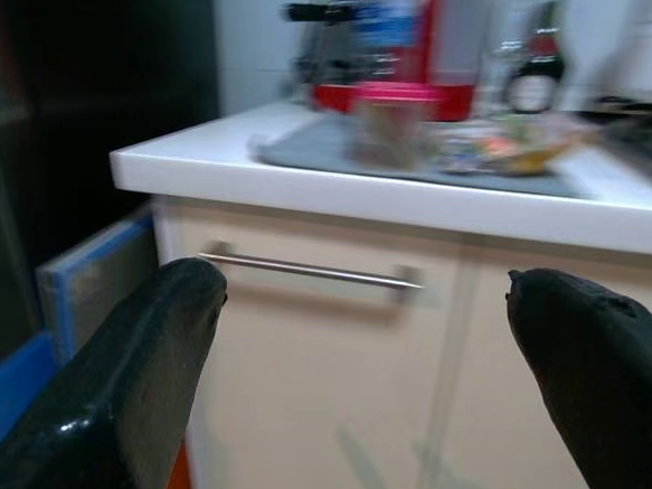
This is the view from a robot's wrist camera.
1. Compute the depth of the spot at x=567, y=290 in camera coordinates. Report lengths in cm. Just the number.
8.2
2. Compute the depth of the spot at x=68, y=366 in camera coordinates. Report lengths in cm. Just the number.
6.4
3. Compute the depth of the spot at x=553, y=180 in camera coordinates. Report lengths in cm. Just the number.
37.8
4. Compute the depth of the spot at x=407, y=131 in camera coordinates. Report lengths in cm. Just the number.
37.8
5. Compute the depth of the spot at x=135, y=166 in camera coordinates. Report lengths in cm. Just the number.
43.5
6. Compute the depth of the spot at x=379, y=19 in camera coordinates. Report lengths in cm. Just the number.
43.4
